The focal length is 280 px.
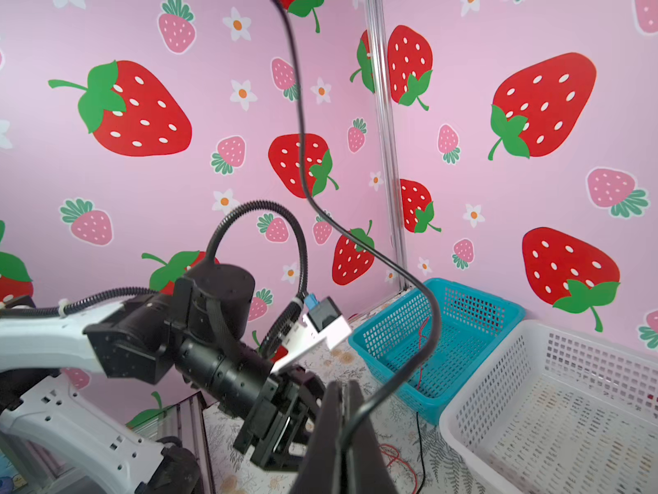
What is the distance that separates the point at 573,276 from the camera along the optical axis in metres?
0.555

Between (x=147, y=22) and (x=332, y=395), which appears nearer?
(x=332, y=395)

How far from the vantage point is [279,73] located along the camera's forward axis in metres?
0.691

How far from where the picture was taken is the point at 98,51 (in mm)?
534

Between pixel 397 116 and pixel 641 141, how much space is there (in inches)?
21.69

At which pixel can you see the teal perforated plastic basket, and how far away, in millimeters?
(479,295), 701 millimeters

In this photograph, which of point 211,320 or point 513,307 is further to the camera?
point 513,307

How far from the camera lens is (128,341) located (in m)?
0.275

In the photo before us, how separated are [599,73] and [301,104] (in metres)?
0.605

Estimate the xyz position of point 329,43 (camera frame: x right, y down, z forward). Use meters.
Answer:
(0.002, -0.515, 0.734)

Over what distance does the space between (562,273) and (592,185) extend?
18.3 cm

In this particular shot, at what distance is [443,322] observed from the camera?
0.788 metres

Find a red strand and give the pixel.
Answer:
(420, 333)

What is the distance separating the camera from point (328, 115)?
775 millimetres

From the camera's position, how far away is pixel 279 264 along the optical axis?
79.6cm

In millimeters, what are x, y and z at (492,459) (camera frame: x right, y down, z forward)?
(276, 335, 459)

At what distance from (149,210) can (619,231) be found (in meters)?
0.929

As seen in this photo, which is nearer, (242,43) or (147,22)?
(147,22)

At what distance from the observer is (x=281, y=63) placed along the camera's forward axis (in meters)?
0.689
